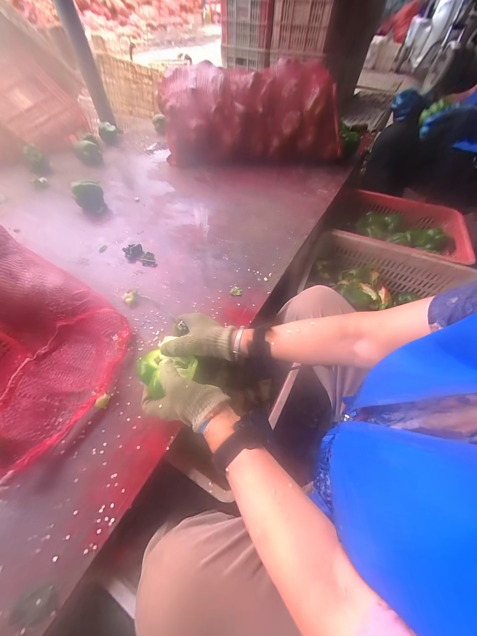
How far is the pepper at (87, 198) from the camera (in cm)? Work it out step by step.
Edge pixels: (71, 192), (103, 192)
True span ≈ 10.1 cm
Span in pixels = 103 − 71 = 32 px
Focal length ≈ 210 px
Distance from the camera = focal length × true span ÷ span in pixels = 210 × 10.1 ÷ 32 = 66.3 cm
